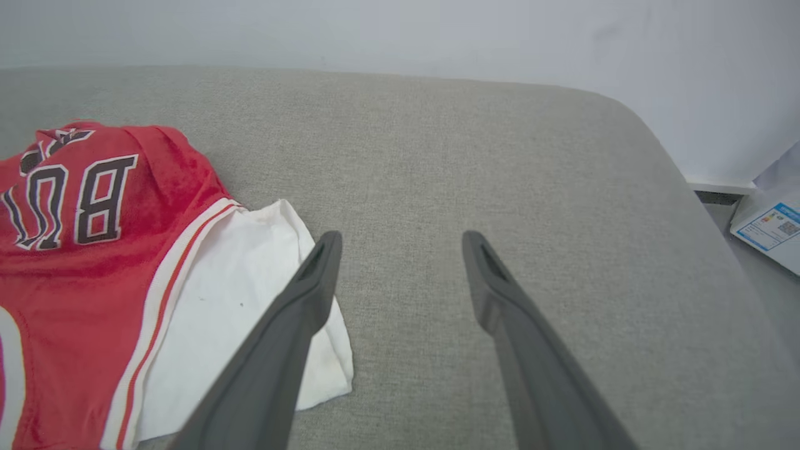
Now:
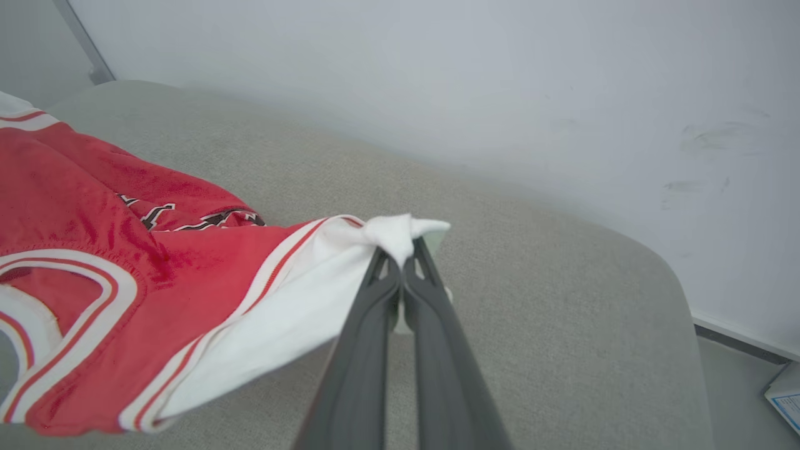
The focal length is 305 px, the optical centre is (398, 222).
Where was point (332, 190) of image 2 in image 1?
[238, 101]
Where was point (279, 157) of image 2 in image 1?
[165, 87]
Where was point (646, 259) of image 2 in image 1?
[599, 99]
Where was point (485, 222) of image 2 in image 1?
[427, 95]
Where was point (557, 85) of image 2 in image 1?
out of view
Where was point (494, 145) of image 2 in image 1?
[416, 41]
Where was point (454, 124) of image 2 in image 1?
[368, 27]
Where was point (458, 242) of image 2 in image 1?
[402, 115]
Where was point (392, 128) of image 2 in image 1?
[302, 54]
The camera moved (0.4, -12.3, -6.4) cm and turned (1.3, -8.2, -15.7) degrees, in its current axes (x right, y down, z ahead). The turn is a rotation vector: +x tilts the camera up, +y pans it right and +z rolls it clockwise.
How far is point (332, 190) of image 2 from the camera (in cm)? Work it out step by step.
Match in image 1: (238, 101)
Lens distortion: small
Corrected for the turn = (238, 101) rotated by (-1.3, 8.2, 15.7) degrees = (325, 84)
Parallax in y = 84 - 190 = -106 px
Pixels from centre = 84 - 222 = -138 px
Depth = (focal length * move down - pixels from centre * move ahead) / parallax = (305 * (-12.3) - (-138) * (-6.4)) / (-106) = (-3751.5 - 883.2) / (-106) = -4634.7 / (-106) = 43.7 cm
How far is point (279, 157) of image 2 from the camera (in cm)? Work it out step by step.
Match in image 1: (165, 87)
Lens distortion: too large to triangulate
Depth by eye: about 46.9 cm
